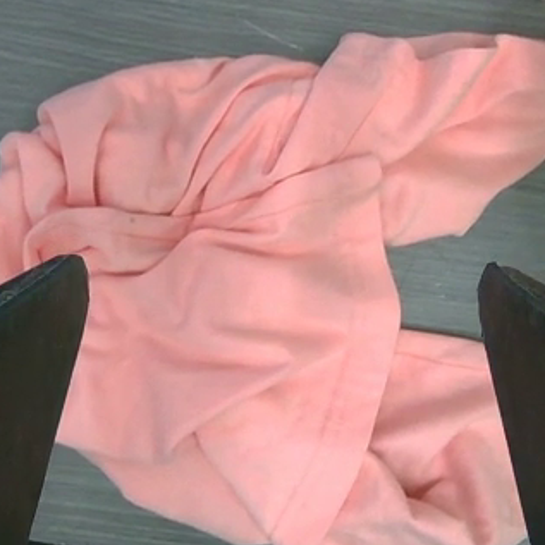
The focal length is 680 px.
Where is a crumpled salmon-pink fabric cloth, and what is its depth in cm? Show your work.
Position in the image: (239, 227)
Edge pixels: (170, 518), (247, 57)
Apparent span = sqrt((247 - 170)^2 + (518 - 57)^2) = 467 px
Real span: about 24.2 cm
Depth = focal length * real span / apparent span = 680 * 24.2 / 467 = 35.2 cm
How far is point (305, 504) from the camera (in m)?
0.332
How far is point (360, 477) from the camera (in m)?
0.331
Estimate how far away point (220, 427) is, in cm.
32.5
